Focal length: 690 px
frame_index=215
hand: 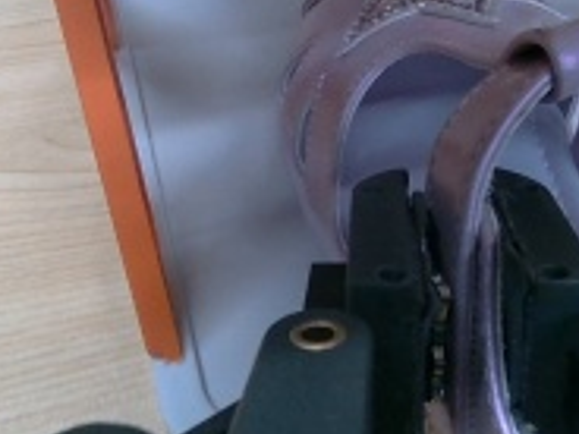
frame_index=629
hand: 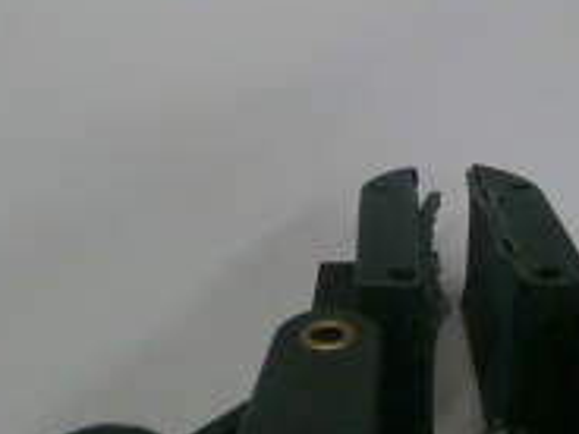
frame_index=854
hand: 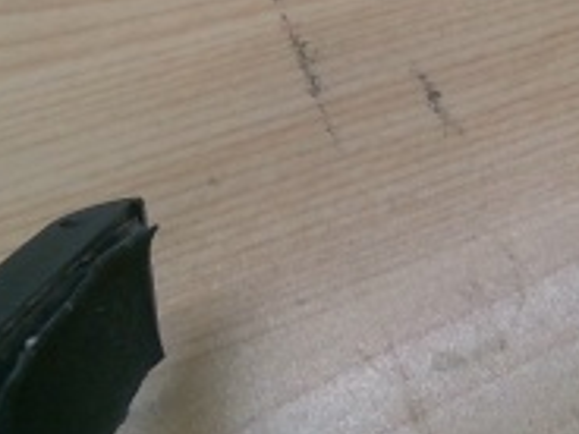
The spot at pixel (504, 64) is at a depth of 5.3in.
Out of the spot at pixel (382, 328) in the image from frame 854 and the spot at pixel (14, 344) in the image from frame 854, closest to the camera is the spot at pixel (14, 344) in the image from frame 854.
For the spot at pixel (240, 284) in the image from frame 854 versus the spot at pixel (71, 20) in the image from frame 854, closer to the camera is the spot at pixel (240, 284) in the image from frame 854.
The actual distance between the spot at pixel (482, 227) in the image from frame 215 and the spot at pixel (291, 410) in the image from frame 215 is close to 1.5in.
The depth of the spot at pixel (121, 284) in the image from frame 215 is 7.1in.
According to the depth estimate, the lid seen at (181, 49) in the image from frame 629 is 5.8in from the camera.
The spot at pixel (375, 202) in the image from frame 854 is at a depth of 4.9in.
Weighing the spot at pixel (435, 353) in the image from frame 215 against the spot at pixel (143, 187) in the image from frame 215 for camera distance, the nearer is the spot at pixel (435, 353) in the image from frame 215.
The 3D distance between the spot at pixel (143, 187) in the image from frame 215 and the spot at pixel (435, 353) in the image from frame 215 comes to 3.2in.
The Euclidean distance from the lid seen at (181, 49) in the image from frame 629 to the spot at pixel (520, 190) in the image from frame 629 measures 3.4in.
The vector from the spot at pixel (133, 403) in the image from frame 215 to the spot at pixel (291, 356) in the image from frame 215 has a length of 4.0in.
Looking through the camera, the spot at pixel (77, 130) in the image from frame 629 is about 5.4in away.
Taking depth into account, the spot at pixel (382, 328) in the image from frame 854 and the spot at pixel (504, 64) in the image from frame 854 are 2.4in apart.
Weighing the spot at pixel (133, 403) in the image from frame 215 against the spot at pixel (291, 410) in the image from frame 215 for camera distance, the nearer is the spot at pixel (291, 410) in the image from frame 215.
